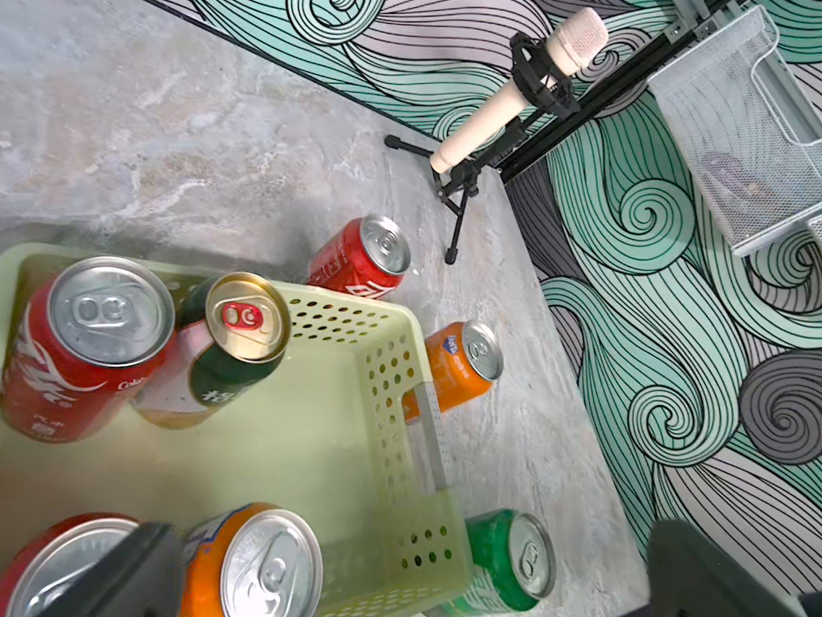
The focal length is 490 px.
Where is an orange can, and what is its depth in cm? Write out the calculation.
Location: (462, 346)
Edge pixels: (431, 371), (501, 354)
Size in pixels = √((501 - 431)² + (371 - 354)²) = 72 px
Physical size ≈ 6.6 cm
Depth = focal length · physical size / size in pixels = 490 · 6.6 / 72 = 44.9 cm
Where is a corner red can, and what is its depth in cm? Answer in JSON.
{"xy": [95, 331], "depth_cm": 22.5}
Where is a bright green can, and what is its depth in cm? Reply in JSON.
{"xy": [511, 546], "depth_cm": 34.9}
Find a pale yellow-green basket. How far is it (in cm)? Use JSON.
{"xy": [313, 446], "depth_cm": 40.2}
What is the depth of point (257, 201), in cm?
48.5
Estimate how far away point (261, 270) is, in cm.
45.1
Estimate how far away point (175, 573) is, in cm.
9.4
